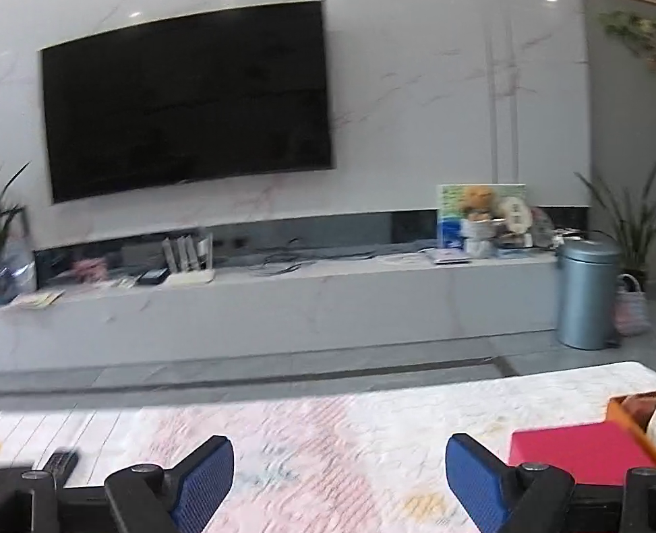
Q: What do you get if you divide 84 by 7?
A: 12
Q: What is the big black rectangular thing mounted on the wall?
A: A television
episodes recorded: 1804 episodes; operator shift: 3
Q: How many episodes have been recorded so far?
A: 1804 episodes
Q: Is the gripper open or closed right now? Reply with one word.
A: Open
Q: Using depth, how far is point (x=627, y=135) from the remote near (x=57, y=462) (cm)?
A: 249
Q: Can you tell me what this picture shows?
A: A gripper with blue pads is held over a quilted pink-and-white cloth in a living room, facing a marble-look wall with a low ledge full of odds and ends.
